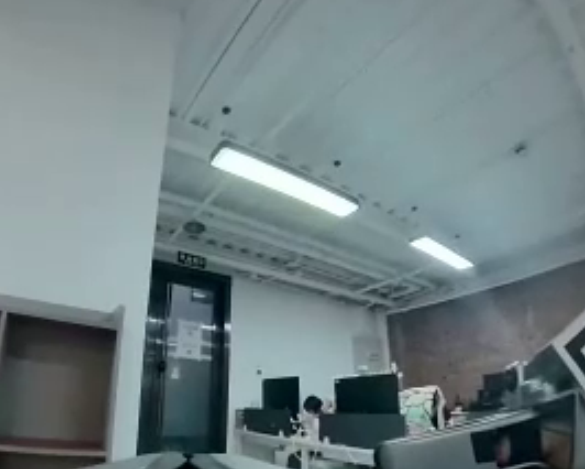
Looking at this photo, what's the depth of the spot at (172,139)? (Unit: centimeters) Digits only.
205

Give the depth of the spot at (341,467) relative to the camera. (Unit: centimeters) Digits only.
252

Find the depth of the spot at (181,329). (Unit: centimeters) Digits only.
363

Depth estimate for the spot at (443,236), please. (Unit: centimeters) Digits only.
408

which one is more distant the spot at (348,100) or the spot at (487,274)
spot at (487,274)

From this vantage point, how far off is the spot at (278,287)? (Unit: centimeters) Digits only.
458

